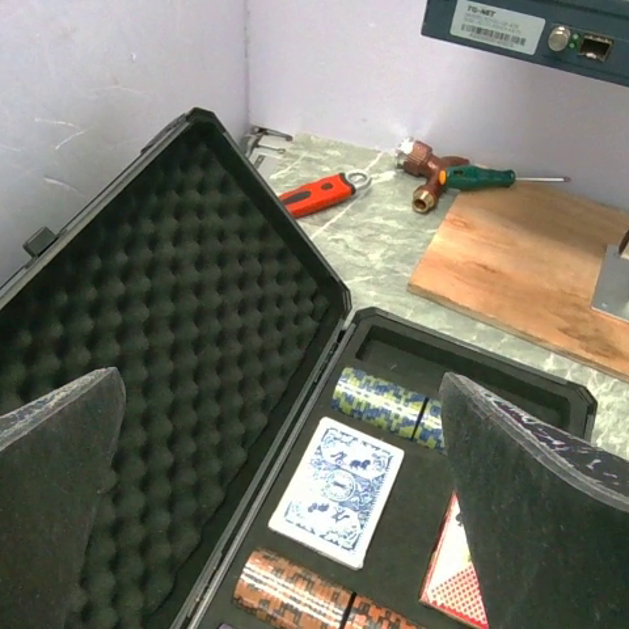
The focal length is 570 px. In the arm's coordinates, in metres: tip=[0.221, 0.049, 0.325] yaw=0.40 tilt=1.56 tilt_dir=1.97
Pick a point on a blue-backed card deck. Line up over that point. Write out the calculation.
Blue-backed card deck: at (343, 477)
Where the gripper would land: (274, 602)
Gap right in the image ≈ 0.046 m
Gap up in the image ≈ 0.084 m
Image right, in the arm's axes = (cos(yaw), sin(yaw)) = (cos(0.40), sin(0.40)) = (0.921, 0.389)
Image up, in the arm's axes = (-sin(yaw), cos(yaw)) = (-0.389, 0.921)
Move = gap right * image right + gap up * image up = 0.046 * (0.921, 0.389) + 0.084 * (-0.389, 0.921) = (0.010, 0.095) m
Target = tip + move = (0.221, 0.049) + (0.010, 0.095) = (0.231, 0.144) m
Length of the move = sqrt(0.010^2 + 0.095^2) = 0.096 m
Already lined up (within 0.02 m)? 0.096 >= 0.02, so no
